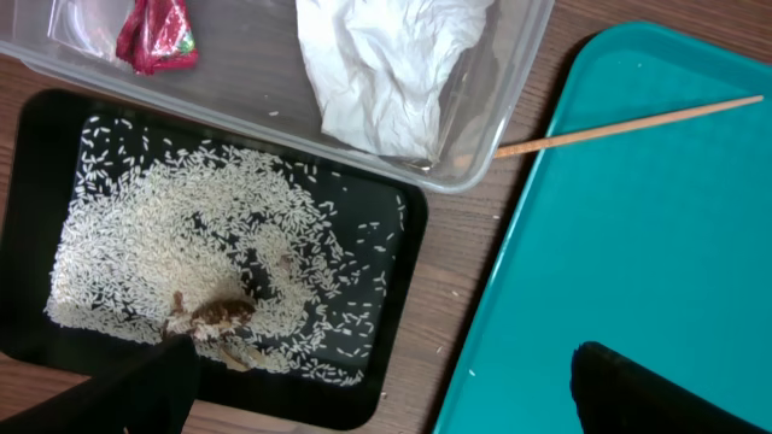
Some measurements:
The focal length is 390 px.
Please estimate the fingertips' distance from the teal tray at pixel 633,270. 11.5in, roughly.
Relative to my fingertips, how far to the side is the red wrapper? Something like 6.1in to the left.
What's the distance between the gripper's fingertips and the black tray at pixel 335,408? That's about 10.1in.
How far must I push the gripper forward so the fingertips line up with the red wrapper? Looks like 8.5in.
